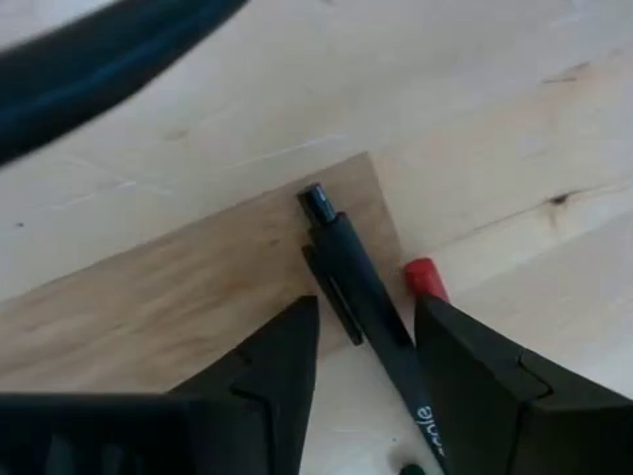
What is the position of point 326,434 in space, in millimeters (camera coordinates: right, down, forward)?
(3, 52, 112)

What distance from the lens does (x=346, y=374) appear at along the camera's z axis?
11.0 cm

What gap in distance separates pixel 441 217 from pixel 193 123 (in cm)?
6.3

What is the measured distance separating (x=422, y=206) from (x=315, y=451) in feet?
0.230

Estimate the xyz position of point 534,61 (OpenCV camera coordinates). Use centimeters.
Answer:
(5.5, -4.4, 10.5)

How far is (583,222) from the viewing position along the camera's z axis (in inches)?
4.57

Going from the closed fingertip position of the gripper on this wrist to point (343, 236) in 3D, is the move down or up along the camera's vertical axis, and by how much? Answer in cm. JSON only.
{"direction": "up", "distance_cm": 2.0}

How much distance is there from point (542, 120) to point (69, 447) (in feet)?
0.385

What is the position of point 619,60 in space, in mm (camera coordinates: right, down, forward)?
(80, -47, 109)

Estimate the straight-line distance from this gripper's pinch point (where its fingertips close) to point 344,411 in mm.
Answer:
26

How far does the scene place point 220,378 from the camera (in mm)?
65

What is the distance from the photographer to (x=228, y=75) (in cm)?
9.2

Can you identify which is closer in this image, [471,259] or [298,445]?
[298,445]

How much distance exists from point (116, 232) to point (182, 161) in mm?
21

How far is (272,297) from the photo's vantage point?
0.103 meters

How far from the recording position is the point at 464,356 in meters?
0.074

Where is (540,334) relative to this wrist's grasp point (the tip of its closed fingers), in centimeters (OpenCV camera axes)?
(5.1, 0.8, 1.1)

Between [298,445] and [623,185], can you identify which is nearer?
[298,445]

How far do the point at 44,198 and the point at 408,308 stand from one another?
0.087 meters

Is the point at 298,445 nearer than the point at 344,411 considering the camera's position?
Yes

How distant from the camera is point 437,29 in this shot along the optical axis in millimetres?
99

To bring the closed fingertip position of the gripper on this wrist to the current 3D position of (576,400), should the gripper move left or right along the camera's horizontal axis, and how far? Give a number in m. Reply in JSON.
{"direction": "right", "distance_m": 0.022}

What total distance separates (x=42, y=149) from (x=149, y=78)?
0.026m

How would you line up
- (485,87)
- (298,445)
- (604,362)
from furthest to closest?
(604,362) > (485,87) > (298,445)

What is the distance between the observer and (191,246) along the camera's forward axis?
97mm

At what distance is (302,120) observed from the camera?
97mm

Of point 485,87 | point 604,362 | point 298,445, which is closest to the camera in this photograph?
point 298,445
